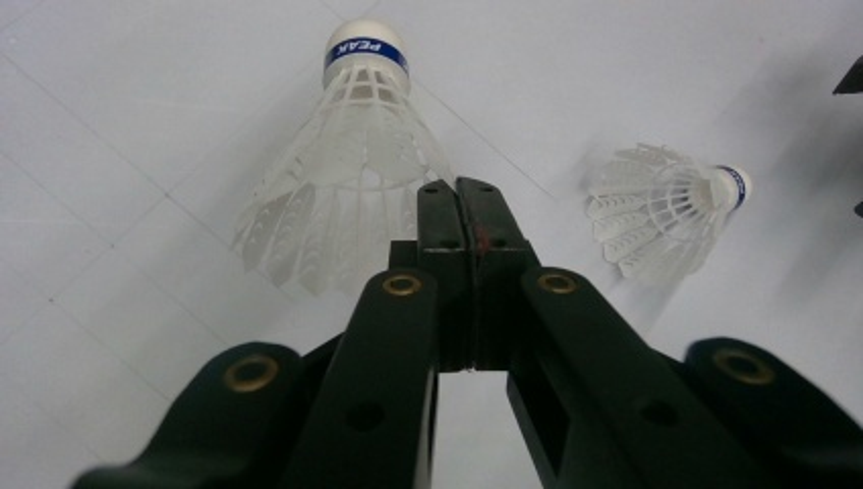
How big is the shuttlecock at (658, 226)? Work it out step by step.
Actual size ~ 6.2 cm
Opposite edges: (644, 279), (679, 156)
Size in pixels = sqrt((679 - 644)**2 + (279 - 156)**2) = 128 px
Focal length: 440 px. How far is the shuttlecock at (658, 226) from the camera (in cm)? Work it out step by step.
Depth = focal length * actual size / size in pixels = 440 * 6.2 / 128 = 21.3 cm
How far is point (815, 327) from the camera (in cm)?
23.7
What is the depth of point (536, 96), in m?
0.233
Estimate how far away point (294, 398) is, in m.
0.060
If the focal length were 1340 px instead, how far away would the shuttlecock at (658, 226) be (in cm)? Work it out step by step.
Depth = focal length * actual size / size in pixels = 1340 * 6.2 / 128 = 64.9 cm
